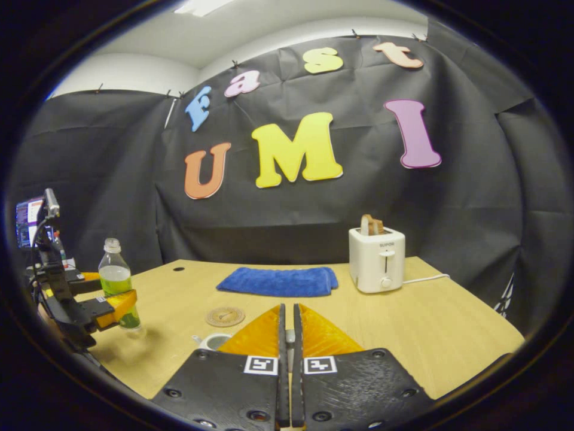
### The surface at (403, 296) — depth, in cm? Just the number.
35.5

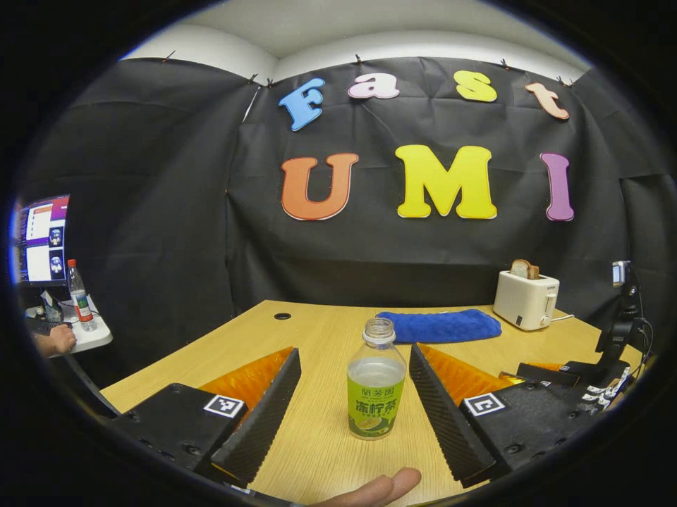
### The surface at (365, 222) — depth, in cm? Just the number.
73.4

